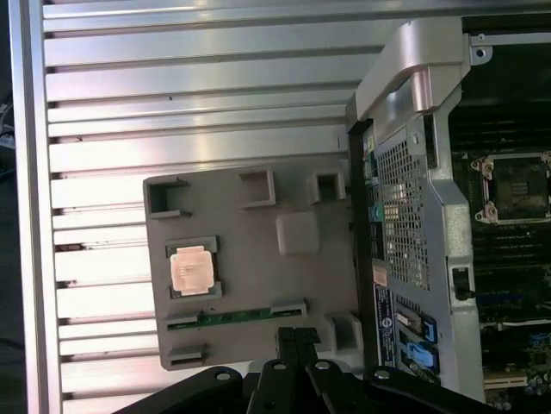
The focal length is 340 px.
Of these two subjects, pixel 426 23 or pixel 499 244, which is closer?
pixel 426 23

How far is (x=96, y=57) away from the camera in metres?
0.377

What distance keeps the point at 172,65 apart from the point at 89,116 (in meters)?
0.108

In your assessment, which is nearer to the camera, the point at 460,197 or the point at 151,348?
the point at 460,197

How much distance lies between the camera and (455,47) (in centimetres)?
21.3

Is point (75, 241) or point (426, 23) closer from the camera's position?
point (426, 23)

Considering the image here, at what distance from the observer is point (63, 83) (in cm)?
37.5

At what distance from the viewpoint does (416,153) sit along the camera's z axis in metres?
0.241

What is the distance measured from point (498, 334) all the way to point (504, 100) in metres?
0.247

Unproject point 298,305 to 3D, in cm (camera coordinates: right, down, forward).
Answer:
(2.4, 9.4, 34.2)

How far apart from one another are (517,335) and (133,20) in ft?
1.774

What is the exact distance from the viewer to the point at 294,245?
0.356m

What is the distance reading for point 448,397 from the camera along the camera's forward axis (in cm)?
10.5

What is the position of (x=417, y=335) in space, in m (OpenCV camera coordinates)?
(0.110, 0.095, 0.261)

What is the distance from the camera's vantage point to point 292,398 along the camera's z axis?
9.4 centimetres

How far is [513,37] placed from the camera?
216 millimetres

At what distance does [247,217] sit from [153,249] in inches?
4.15

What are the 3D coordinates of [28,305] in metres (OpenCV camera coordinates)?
(-0.263, 0.100, 0.362)

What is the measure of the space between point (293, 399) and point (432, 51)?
8.51 inches

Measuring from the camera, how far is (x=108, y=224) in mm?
371

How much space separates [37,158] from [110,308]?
183 millimetres
